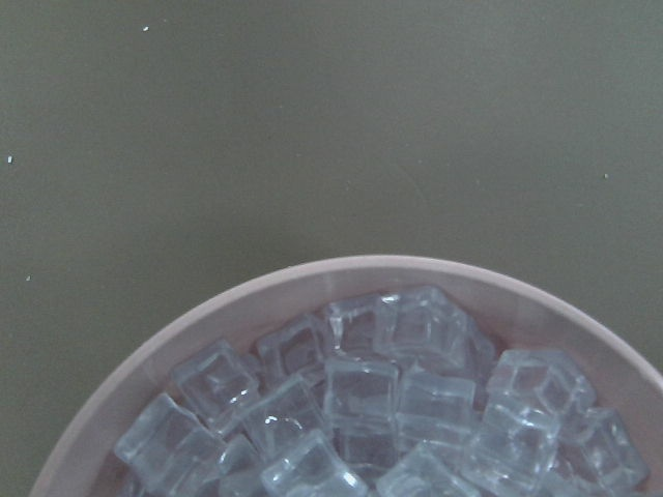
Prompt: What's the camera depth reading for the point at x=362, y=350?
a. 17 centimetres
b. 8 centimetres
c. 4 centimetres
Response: a

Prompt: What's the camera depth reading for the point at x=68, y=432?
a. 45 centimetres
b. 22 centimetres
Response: b

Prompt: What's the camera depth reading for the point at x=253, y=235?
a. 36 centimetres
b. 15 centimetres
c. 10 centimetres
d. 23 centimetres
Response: d

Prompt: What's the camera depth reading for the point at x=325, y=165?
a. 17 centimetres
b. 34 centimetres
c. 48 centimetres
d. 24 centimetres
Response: d

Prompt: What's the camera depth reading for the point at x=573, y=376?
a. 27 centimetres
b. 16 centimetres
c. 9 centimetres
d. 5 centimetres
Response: b

